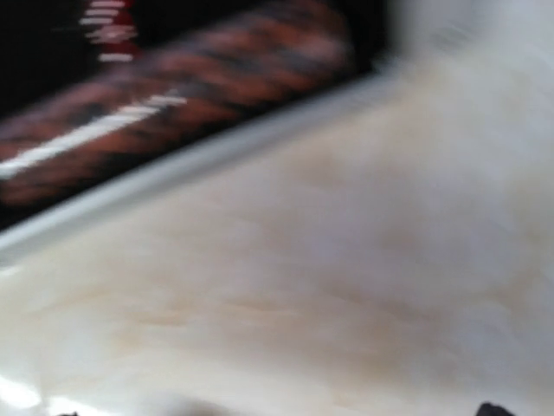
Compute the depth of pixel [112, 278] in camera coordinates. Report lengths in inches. 7.5 inches
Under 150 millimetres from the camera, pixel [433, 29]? no
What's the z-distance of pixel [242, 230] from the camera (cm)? 18.9 centimetres
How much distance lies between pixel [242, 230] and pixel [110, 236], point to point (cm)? 6.1 centimetres
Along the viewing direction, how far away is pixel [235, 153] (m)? 0.193 metres
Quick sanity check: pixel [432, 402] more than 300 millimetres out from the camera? no
